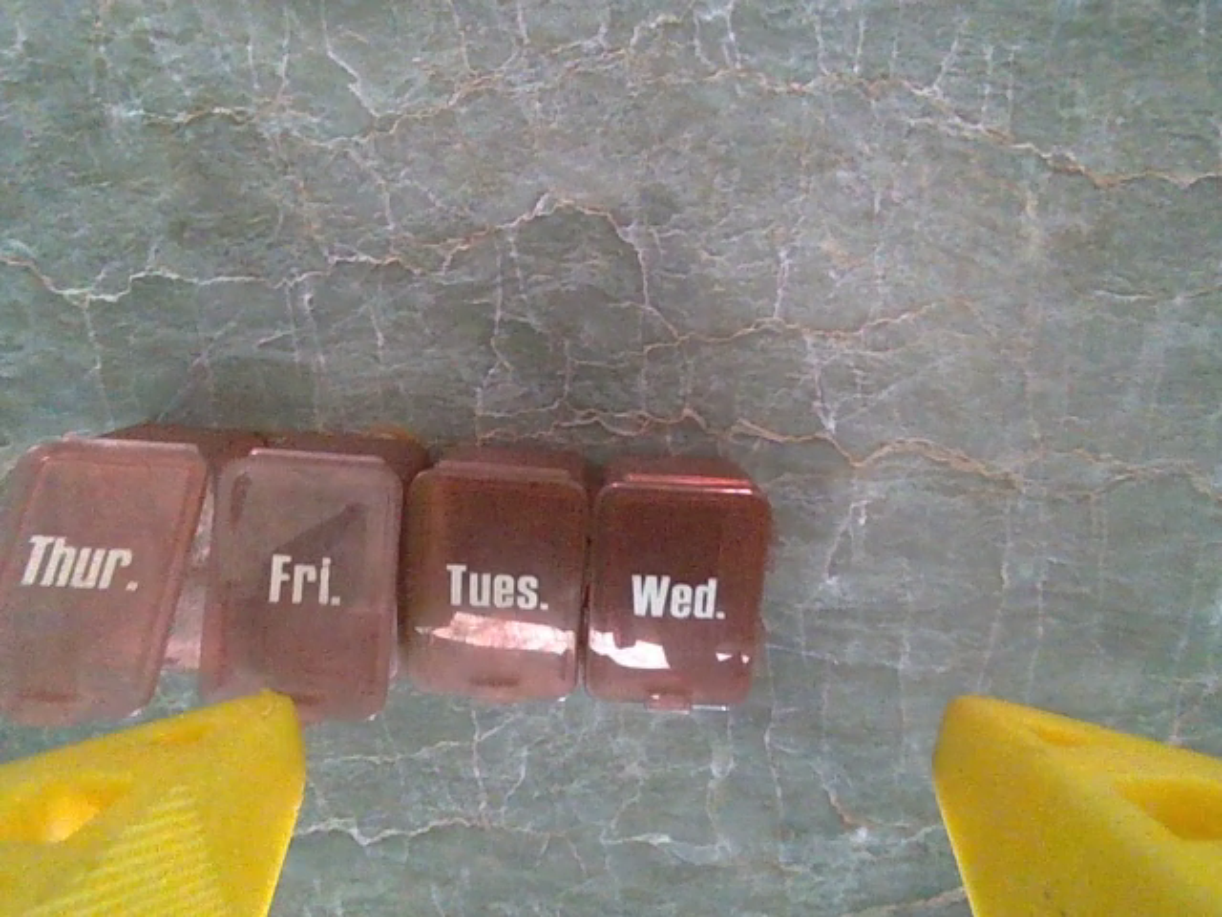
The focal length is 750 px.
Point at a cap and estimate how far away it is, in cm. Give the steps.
Position in the image: (104, 511)
Opposite edges: (103, 440), (103, 717)
Size in pixels = 717 - 440 = 277 px
Actual size ≈ 4.0 cm
Depth = focal length · actual size / size in pixels = 750 · 4.0 / 277 = 10.8 cm
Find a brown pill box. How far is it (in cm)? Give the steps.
Position in the image: (680, 524)
Opposite edges: (591, 578), (761, 587)
Size in pixels = √((761 - 591)² + (587 - 578)²) = 170 px
Actual size ≈ 2.7 cm
Depth = focal length · actual size / size in pixels = 750 · 2.7 / 170 = 11.9 cm
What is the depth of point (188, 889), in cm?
7.0
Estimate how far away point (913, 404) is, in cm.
13.6
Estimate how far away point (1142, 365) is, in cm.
13.5
